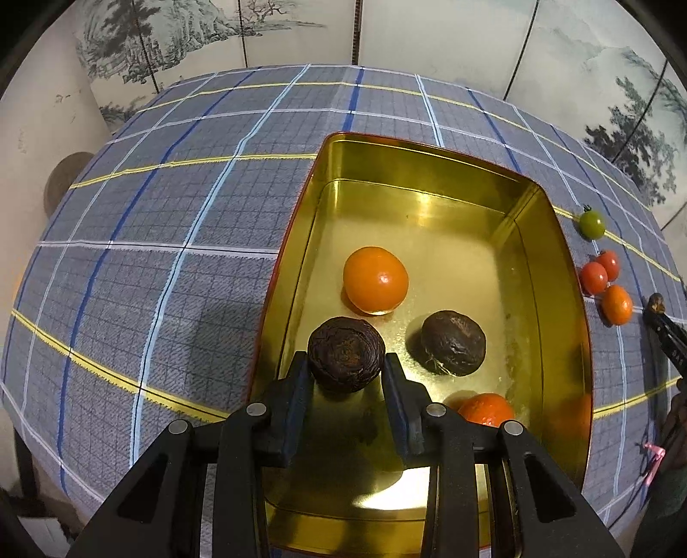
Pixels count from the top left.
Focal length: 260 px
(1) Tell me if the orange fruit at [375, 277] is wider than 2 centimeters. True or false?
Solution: True.
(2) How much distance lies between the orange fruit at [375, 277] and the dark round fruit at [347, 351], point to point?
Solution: Around 4.3 centimeters.
